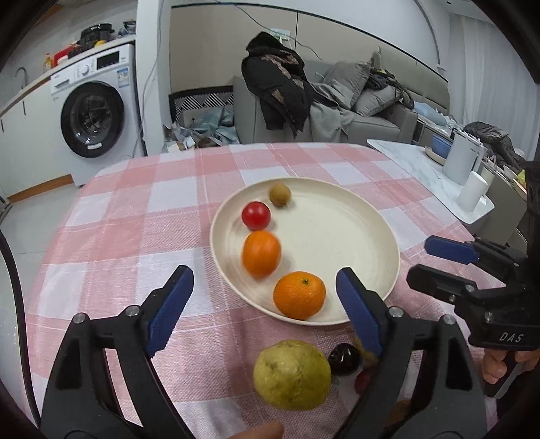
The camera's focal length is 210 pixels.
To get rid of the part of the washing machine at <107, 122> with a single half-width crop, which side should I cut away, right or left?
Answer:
left
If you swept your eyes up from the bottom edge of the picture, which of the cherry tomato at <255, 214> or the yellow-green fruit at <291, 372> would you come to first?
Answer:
the yellow-green fruit
